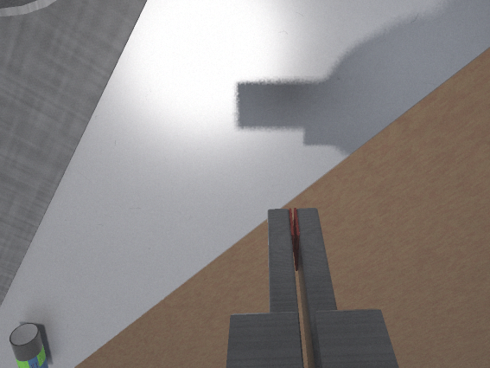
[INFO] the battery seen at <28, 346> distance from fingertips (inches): 11.7
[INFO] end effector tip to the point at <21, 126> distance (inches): 6.7
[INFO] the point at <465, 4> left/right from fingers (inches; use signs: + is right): 3.4
